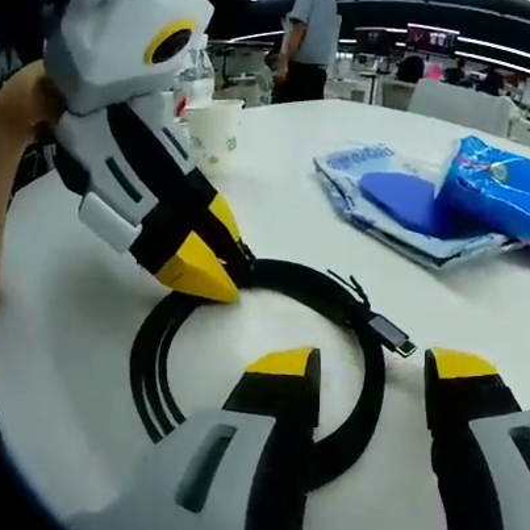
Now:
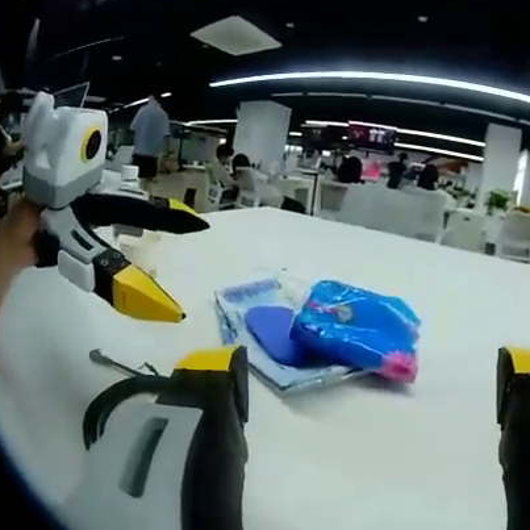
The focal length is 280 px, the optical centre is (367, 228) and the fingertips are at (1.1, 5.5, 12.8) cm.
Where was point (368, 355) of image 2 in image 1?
out of view
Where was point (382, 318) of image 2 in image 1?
out of view
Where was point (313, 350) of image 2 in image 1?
[467, 214]
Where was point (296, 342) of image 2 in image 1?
[441, 207]
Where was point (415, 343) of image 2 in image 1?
out of view
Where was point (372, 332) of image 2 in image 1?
out of view
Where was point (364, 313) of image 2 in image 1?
[519, 175]
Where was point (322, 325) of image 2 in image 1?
[479, 183]
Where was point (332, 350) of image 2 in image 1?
[491, 214]
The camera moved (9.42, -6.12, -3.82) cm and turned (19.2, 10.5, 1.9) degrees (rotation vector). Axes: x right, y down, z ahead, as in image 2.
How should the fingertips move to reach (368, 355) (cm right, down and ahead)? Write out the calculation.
Match in image 1: out of view, so can't triangulate
Depth by eye ~ 24.9 cm
Right of the camera ~ 0.2 cm
Down from the camera ~ 12.3 cm
From the fingertips = (right, down, depth) - fingertips = (0.2, 12.3, 24.9) - (1.1, 5.5, 12.8) = (-0.9, 6.8, 12.1) cm
Would closing now pinch that exact spot? no
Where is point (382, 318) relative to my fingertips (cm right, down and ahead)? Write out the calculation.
Match in image 1: out of view, so can't triangulate
Depth by eye ~ 27.8 cm
Right of the camera ~ 1.5 cm
Down from the camera ~ 9.4 cm
From the fingertips = (right, down, depth) - fingertips = (1.5, 9.4, 27.8) - (1.1, 5.5, 12.8) = (0.4, 3.9, 15.0) cm
Would closing now pinch that exact spot? no
